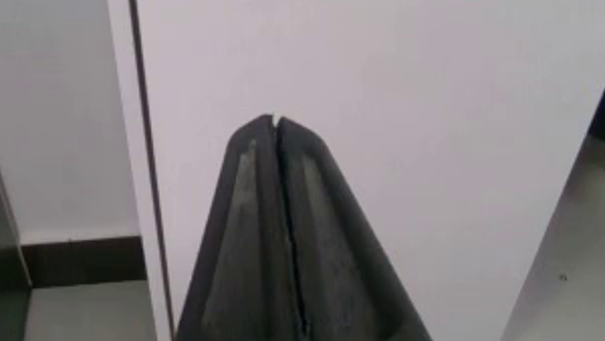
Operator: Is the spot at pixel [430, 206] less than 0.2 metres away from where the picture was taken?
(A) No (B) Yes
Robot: A
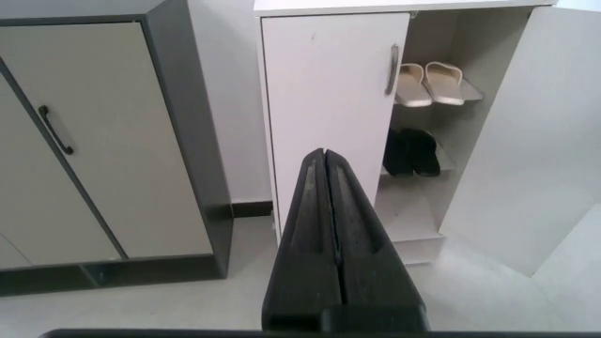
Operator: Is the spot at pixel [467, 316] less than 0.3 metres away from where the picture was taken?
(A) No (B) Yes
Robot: A
